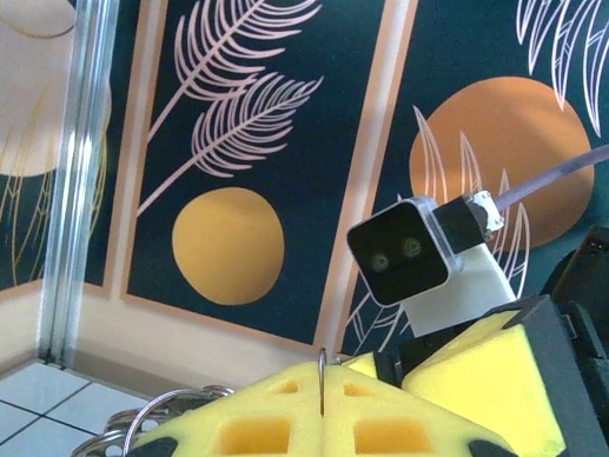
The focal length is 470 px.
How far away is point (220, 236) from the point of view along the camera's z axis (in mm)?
700

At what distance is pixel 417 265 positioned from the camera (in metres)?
0.210

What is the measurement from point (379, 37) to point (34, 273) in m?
0.611

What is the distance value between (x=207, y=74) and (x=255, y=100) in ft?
0.264

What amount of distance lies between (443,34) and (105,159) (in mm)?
526

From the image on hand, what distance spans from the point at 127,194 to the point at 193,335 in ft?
0.788

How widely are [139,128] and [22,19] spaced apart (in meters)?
0.197

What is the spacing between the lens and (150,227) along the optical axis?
0.723 meters

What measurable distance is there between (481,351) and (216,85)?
0.622 meters

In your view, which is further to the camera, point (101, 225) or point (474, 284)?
point (101, 225)

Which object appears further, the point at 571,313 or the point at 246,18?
the point at 246,18

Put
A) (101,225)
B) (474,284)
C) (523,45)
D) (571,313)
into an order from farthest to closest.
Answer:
(101,225)
(523,45)
(474,284)
(571,313)

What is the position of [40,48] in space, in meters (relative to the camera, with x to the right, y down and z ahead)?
(-0.351, -0.239, 0.615)

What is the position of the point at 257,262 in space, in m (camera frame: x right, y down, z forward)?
(-0.070, 0.049, 0.694)

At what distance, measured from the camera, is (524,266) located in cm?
61.4

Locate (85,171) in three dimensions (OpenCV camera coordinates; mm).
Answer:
(-336, -88, 715)

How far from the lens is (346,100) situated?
24.91 inches

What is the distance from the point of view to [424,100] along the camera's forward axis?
2.006 feet

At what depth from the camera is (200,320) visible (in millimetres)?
724

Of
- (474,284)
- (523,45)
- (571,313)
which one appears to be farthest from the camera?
(523,45)

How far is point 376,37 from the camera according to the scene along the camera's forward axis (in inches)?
24.11

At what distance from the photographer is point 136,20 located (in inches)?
26.75

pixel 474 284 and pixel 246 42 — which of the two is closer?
pixel 474 284
